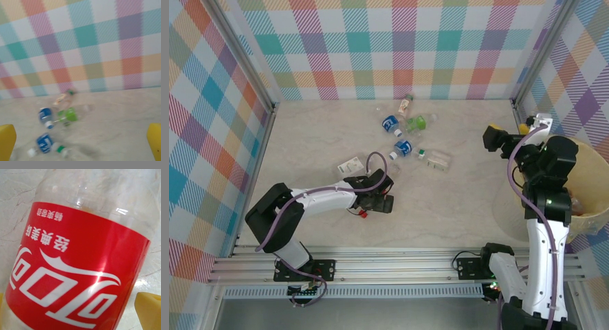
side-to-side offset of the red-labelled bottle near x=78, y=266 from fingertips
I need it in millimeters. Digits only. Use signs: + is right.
3

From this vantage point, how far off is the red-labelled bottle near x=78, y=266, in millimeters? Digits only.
62

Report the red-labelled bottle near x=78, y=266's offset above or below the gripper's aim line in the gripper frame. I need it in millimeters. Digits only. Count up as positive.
38

